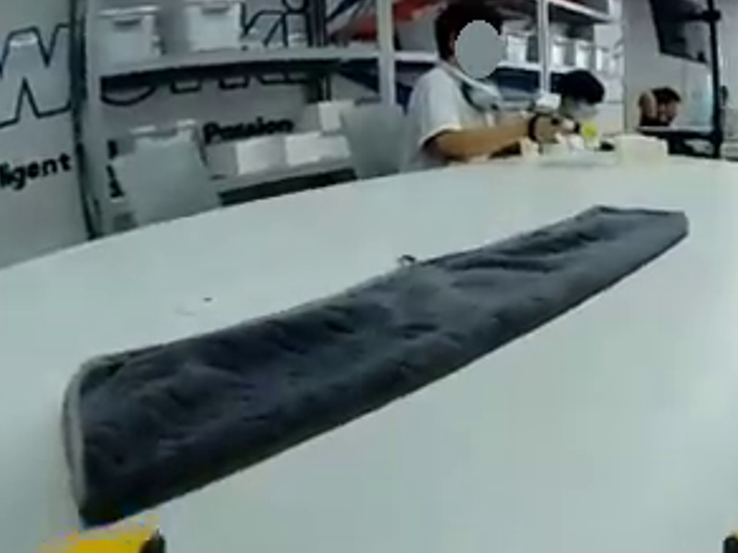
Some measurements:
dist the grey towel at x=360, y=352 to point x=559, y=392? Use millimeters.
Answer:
133 millimeters
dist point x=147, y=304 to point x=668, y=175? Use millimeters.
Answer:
1194 millimeters
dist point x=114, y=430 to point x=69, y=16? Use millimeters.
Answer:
2701 millimeters
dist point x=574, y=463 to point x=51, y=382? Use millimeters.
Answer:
400 millimeters
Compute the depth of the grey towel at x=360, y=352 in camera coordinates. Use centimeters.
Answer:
35.3 centimeters
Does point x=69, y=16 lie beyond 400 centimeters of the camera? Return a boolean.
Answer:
False
